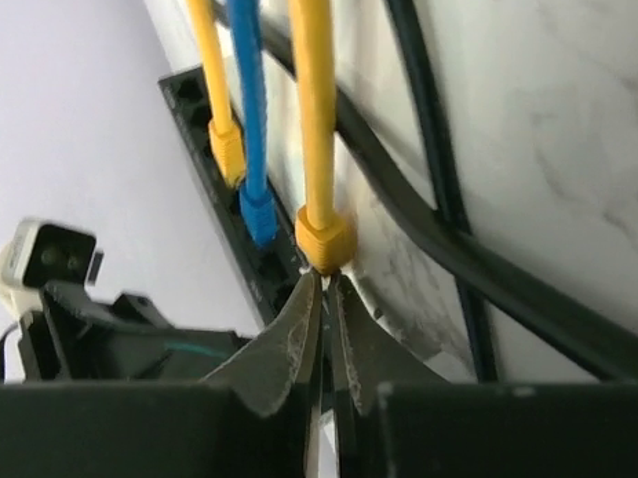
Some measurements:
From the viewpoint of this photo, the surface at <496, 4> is 5.3 centimetres away.
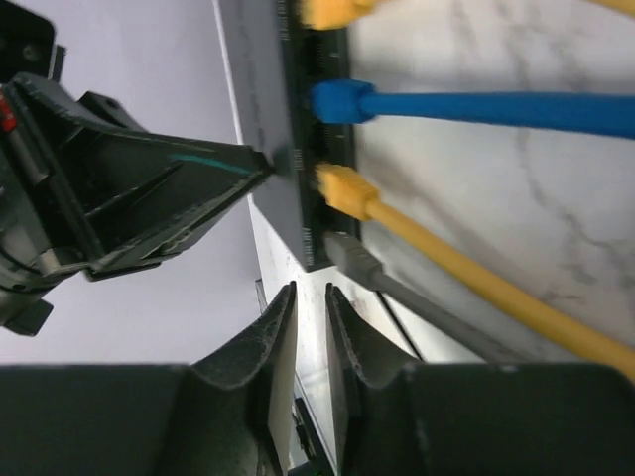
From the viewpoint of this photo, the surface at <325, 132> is 14.5 centimetres away.
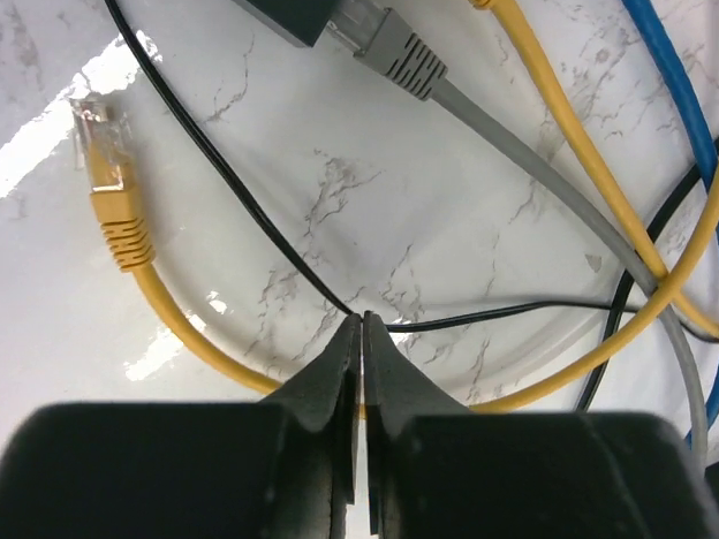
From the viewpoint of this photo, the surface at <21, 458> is 3.2 centimetres away.
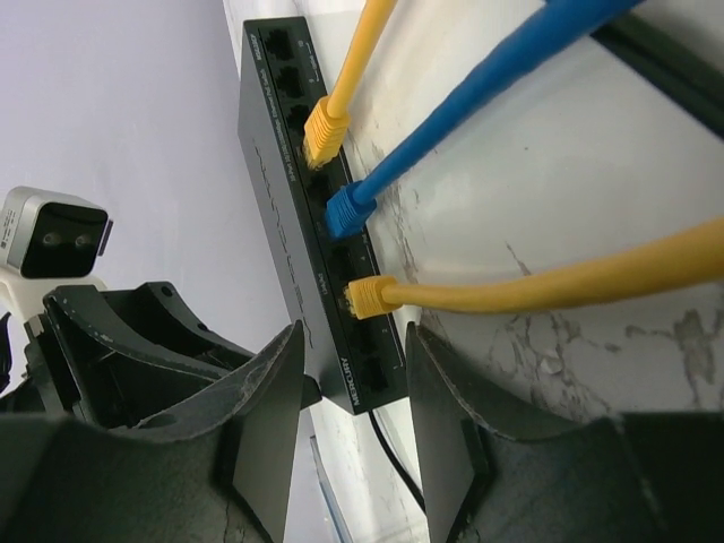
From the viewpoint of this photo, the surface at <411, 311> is 15.2 centimetres away.
